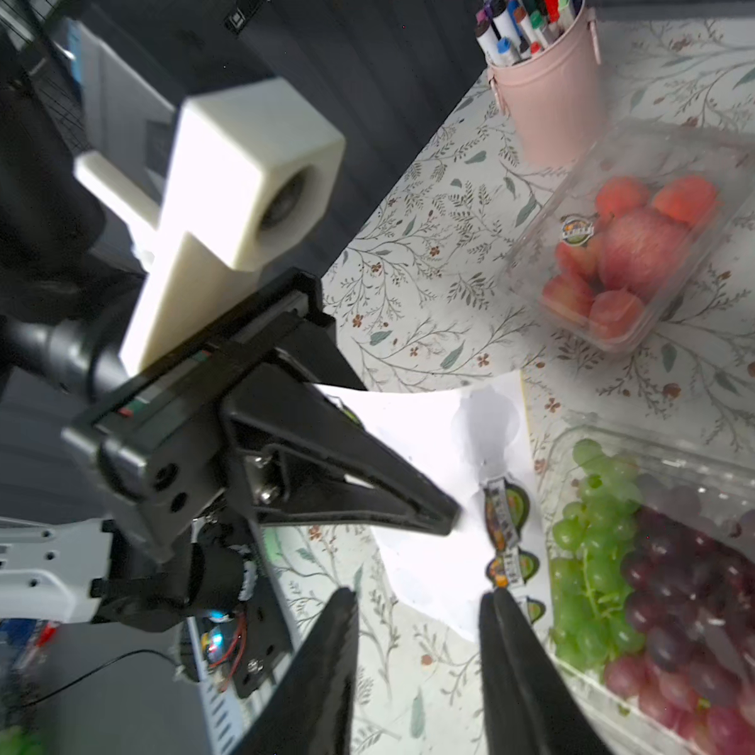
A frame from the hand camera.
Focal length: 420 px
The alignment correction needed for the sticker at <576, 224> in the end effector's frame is 116mm right and 36mm up.
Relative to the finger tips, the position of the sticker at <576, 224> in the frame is higher.
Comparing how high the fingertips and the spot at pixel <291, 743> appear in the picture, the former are higher.
